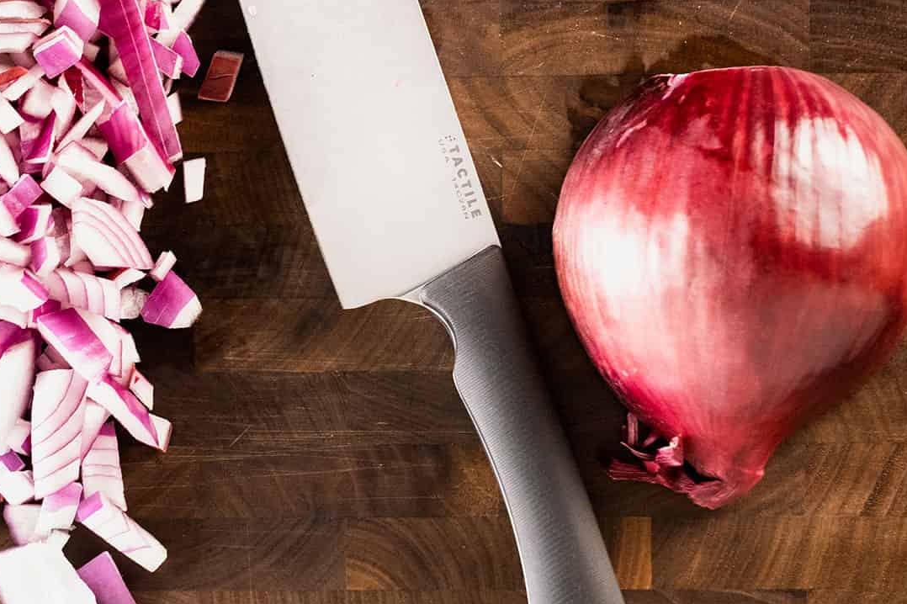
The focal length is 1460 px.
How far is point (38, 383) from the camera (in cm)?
40.7
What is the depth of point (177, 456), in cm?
41.9
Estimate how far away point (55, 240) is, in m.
0.40
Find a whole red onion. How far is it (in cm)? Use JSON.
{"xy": [738, 263], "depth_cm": 37.0}
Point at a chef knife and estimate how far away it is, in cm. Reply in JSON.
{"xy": [369, 95], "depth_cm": 40.2}
